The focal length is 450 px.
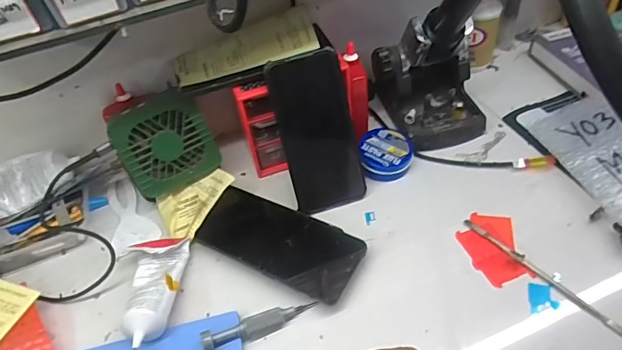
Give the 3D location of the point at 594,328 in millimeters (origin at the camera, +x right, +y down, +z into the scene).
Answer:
(239, 129, 381)

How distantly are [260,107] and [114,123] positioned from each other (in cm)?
15.1

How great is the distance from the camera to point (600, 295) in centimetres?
39.0

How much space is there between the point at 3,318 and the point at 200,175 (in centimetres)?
22.8

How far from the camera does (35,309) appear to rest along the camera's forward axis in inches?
16.93

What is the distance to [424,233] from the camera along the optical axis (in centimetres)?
46.1

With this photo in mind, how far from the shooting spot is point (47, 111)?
497 mm

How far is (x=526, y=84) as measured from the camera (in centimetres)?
59.6

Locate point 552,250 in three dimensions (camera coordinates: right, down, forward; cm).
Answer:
(23.1, 7.2, 43.1)

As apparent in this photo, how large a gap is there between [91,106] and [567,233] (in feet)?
1.703

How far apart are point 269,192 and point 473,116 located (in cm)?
26.1

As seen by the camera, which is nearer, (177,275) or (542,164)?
(177,275)

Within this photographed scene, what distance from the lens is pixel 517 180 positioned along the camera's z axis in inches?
19.64

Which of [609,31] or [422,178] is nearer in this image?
[609,31]

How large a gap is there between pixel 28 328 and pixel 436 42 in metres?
0.489

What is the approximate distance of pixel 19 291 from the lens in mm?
432

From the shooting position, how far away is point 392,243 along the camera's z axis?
0.458m

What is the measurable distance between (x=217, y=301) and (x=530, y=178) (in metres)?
0.359

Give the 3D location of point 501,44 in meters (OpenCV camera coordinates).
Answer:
(0.281, -0.193, 0.664)

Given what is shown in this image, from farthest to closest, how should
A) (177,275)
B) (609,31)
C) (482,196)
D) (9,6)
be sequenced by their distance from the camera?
(482,196)
(177,275)
(9,6)
(609,31)

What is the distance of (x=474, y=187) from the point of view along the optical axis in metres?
0.498

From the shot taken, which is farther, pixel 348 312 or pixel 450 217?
pixel 450 217

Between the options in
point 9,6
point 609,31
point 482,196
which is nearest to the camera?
point 609,31
